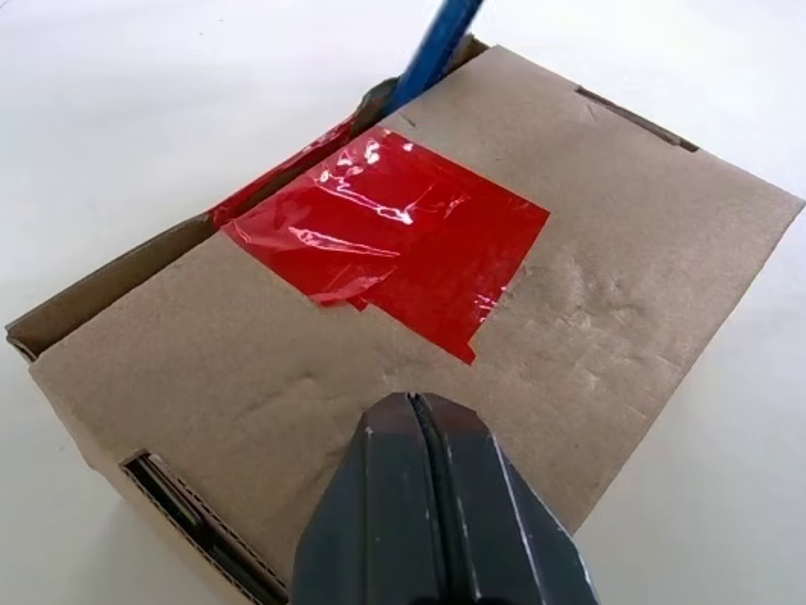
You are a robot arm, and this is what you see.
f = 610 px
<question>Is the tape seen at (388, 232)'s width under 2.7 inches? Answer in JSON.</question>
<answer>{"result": true}</answer>
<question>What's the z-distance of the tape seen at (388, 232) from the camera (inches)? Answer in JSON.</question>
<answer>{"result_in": 5.0}</answer>
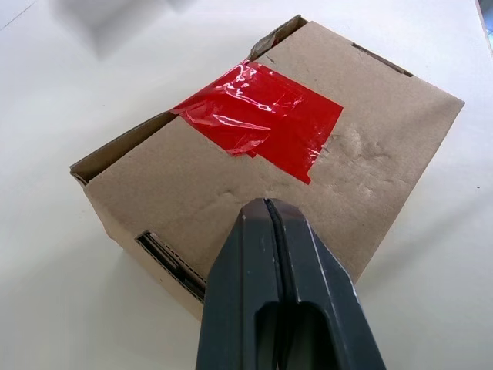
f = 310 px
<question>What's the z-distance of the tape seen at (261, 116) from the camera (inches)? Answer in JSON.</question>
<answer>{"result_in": 4.9}</answer>
